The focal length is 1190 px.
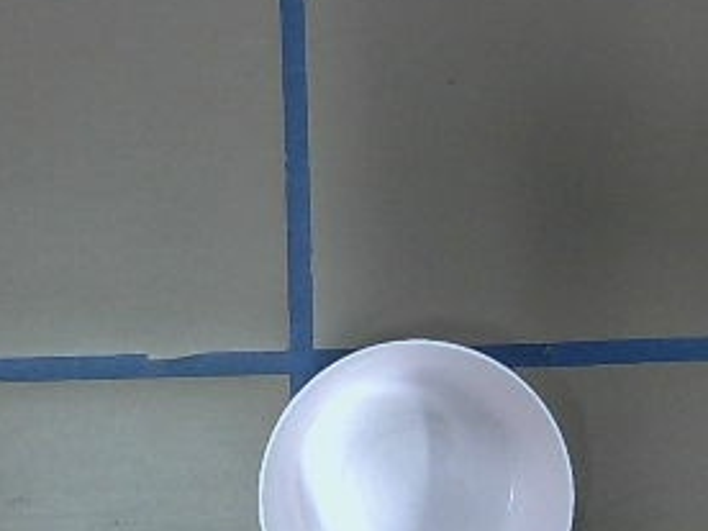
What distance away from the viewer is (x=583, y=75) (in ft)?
1.612

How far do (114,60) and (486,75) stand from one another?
0.153 m

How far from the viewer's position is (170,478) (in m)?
0.486

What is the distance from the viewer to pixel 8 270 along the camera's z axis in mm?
490

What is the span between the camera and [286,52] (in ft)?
1.615

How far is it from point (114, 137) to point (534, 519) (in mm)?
230

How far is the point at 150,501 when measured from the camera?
1.595 ft

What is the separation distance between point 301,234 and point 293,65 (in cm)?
6.9

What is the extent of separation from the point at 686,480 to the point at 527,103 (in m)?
0.168

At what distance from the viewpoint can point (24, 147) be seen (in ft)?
1.612

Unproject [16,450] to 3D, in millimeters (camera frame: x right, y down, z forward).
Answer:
(-139, 76, 487)

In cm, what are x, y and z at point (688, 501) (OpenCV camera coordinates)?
(13.8, 9.7, 48.5)

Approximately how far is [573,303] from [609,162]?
6.0cm

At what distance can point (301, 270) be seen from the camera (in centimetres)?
48.9

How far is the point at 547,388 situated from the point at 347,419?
8.3cm

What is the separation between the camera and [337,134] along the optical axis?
1.611ft

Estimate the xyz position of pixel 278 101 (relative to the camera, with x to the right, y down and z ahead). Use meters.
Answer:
(-0.031, -0.067, 0.492)

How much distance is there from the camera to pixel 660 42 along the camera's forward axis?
1.613 ft
